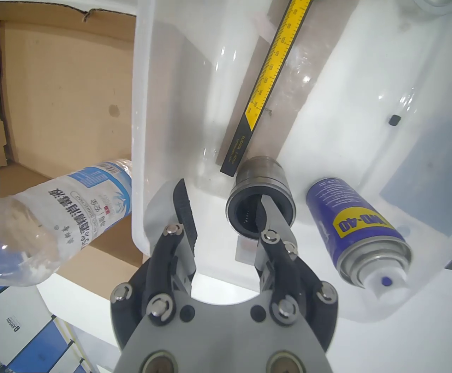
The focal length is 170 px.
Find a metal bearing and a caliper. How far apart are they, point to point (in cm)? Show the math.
Metal bearing: pixel (261, 173), depth ≈ 13.5 cm
Caliper: pixel (273, 63), depth ≈ 13.3 cm
Gap across the image ≈ 9.0 cm
Depth gap = 13.5 − 13.3 = 0.2 cm
Distance = √(gap across the image² + depth gap²) = √(9.0² + 0.2²) = 9.0 cm
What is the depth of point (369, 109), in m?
0.139
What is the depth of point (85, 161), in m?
0.220
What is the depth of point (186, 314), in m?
0.061
